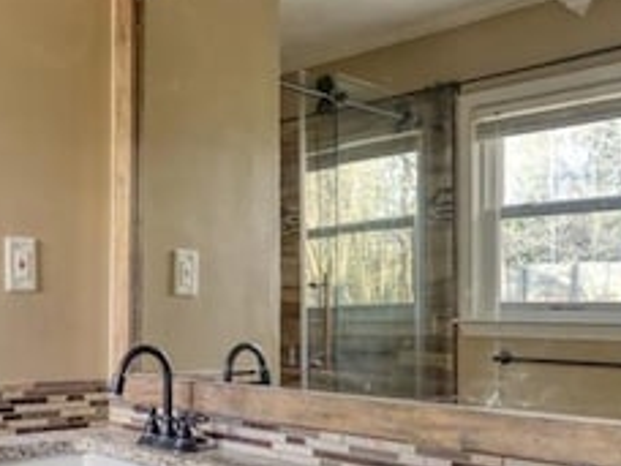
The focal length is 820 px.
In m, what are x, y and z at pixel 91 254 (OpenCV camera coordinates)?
(-0.58, 0.06, 2.07)

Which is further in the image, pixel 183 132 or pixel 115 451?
pixel 183 132

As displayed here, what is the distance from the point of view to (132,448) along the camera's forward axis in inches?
69.2

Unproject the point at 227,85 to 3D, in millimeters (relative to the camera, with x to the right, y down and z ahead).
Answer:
(-217, -359, 2045)

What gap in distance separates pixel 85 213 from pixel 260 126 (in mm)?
509

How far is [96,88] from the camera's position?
2.12 meters

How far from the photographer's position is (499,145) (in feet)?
5.11

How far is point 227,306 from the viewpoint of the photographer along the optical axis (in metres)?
1.94

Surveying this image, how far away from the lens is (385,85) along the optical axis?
172 centimetres

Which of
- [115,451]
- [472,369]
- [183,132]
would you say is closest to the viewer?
[472,369]

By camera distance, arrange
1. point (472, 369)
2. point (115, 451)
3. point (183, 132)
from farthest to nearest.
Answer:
point (183, 132), point (115, 451), point (472, 369)

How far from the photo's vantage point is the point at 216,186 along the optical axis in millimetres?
2038

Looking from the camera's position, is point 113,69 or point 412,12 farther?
point 113,69

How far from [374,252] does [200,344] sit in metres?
0.52

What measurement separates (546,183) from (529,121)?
4.6 inches

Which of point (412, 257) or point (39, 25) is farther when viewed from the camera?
point (39, 25)

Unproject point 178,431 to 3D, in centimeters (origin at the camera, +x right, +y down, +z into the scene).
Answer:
(-30, 44, 177)

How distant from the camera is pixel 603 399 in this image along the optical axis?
4.33 ft

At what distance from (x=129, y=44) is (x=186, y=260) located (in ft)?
1.88

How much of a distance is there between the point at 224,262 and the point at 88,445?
546 millimetres

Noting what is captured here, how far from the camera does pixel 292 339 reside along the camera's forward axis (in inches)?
70.3

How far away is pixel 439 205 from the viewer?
162 centimetres

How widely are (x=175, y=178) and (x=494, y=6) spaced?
2.86 feet
